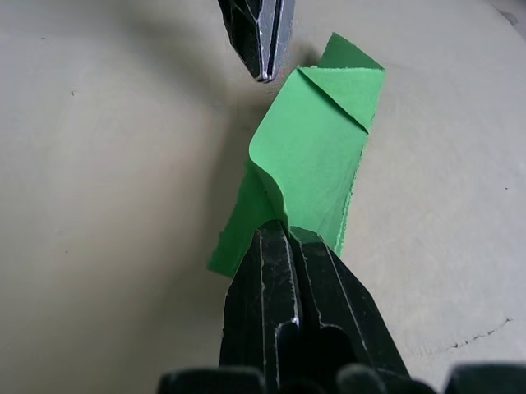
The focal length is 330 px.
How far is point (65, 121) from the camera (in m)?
0.112
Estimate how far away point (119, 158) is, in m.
0.110
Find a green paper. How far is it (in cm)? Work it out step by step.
Position in the image: (307, 144)
Endpoints: (250, 144), (353, 179)
Apparent span = sqrt((353 - 250)^2 + (179 - 144)^2) = 109 px
True span: about 4.3 cm
Distance from the camera = focal length * true span / apparent span = 330 * 4.3 / 109 = 13.0 cm
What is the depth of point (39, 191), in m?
0.096
